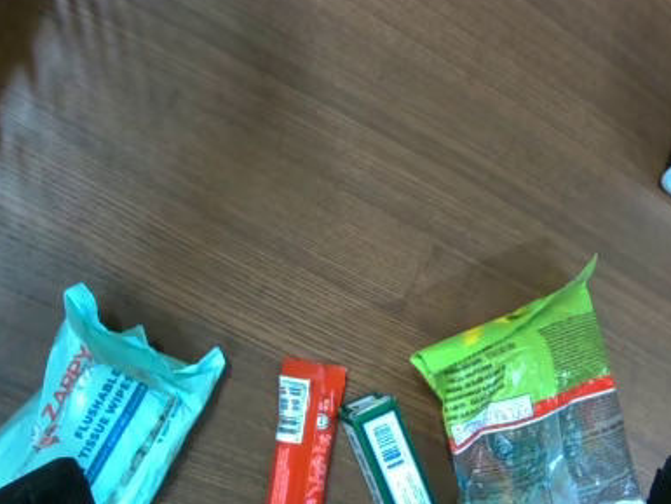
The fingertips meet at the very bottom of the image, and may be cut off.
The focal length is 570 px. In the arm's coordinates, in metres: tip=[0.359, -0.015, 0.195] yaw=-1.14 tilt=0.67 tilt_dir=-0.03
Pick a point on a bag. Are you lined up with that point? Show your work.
Bag: at (518, 375)
Going straight down, the gripper lands at: (237, 404)
Error right in the picture ≈ 0.144 m
Error up in the picture ≈ 0.016 m
Picture right, in the arm's axes = (cos(yaw), sin(yaw)) = (cos(-1.14), sin(-1.14)) = (0.418, -0.909)
Picture up, in the arm's axes = (-sin(yaw), cos(yaw)) = (0.909, 0.418)
Move = error right * picture right + error up * picture up = 0.144 * (0.418, -0.909) + 0.016 * (0.909, 0.418) = (0.075, -0.124) m
New position = tip + move = (0.359, -0.015) + (0.075, -0.124) = (0.434, -0.139) m
Distance to move = sqrt(0.075^2 + (-0.124)^2) = 0.145 m
Lined up (within 0.02 m)? 0.145 >= 0.02, so no
